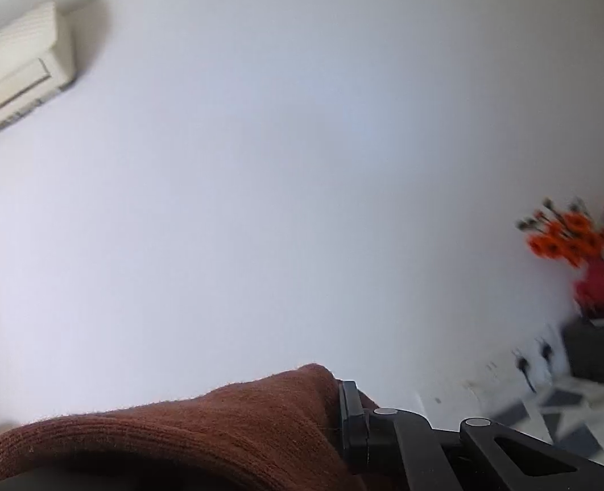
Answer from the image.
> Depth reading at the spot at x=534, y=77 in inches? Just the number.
44.6
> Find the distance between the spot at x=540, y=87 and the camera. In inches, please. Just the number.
44.3
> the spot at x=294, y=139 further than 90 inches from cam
No.
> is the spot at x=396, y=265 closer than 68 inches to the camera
Yes.
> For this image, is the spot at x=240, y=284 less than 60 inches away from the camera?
Yes.
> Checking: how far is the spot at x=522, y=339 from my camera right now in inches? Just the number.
39.5
